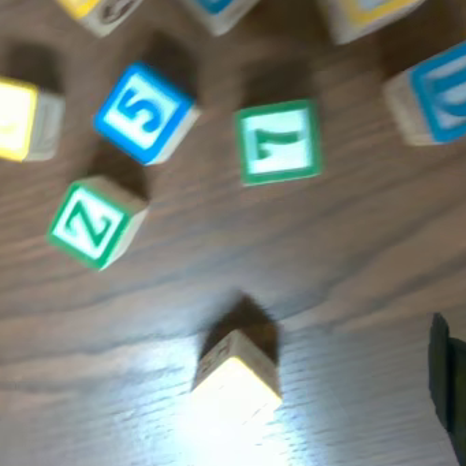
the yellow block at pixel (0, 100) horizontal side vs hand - left
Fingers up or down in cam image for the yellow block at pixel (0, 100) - up
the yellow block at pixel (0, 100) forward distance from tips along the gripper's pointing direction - 12.0 centimetres
